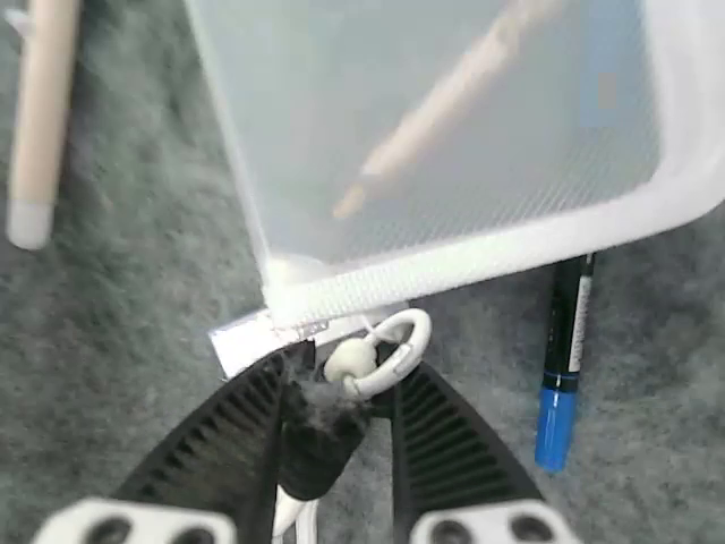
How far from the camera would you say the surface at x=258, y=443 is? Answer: ~9.6 cm
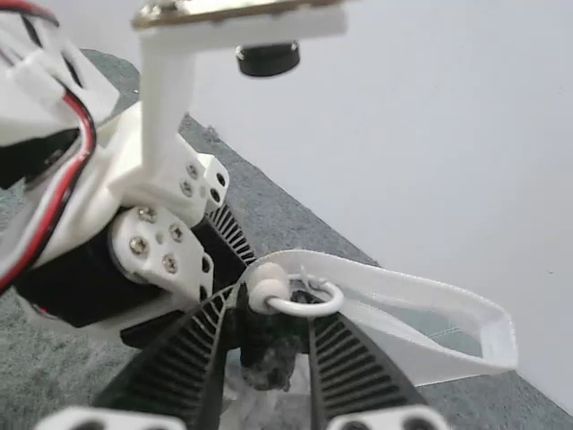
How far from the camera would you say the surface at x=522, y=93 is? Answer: ~44.1 cm
